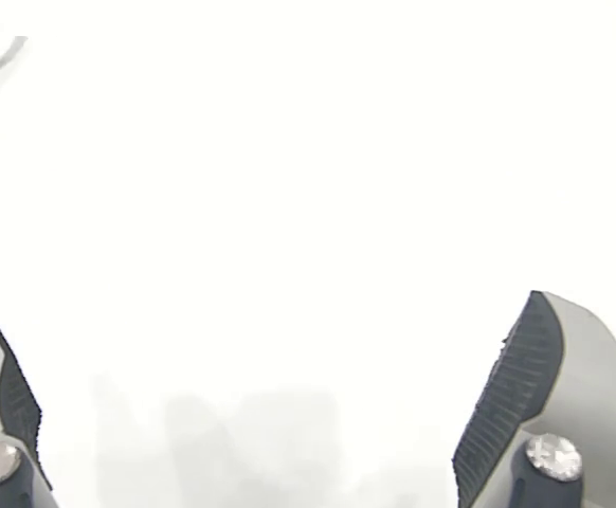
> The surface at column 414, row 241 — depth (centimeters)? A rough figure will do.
Approximately 23 centimeters
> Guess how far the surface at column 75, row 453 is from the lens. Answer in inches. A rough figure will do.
Approximately 7 inches
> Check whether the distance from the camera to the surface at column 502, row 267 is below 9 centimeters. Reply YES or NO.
NO
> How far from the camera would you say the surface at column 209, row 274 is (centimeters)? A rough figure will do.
Approximately 21 centimeters
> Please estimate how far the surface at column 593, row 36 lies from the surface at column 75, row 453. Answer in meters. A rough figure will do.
Approximately 0.35 meters
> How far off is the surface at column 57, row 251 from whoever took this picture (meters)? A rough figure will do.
Approximately 0.21 meters
